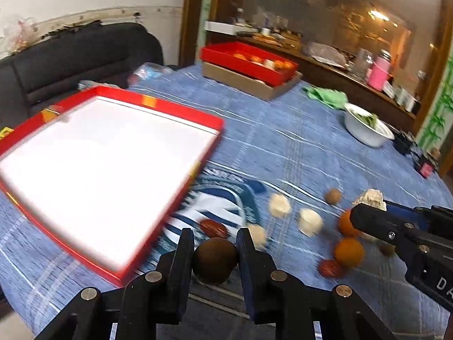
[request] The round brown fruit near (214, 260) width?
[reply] 0.9 inches
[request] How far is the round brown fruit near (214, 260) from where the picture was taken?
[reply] 4.0 inches
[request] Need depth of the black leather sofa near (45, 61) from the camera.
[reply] 27.4 inches
